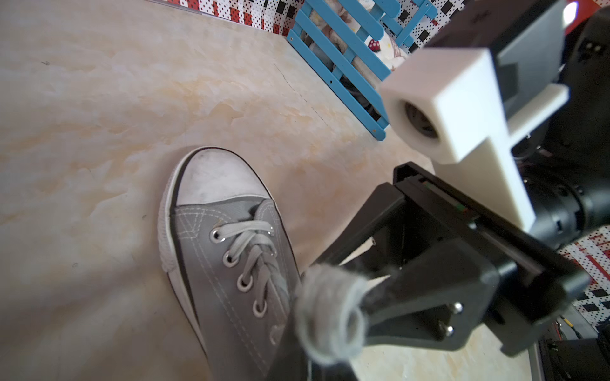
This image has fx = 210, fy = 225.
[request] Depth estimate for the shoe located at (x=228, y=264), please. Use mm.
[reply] Maybe 129 millimeters.
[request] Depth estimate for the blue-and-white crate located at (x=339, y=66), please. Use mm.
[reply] Maybe 434 millimeters.
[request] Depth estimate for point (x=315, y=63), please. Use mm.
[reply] Maybe 456 millimeters.
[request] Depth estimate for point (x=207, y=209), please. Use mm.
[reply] Maybe 145 millimeters.
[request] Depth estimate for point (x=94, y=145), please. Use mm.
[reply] Maybe 162 millimeters.
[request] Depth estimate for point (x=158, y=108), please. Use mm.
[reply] Maybe 209 millimeters.
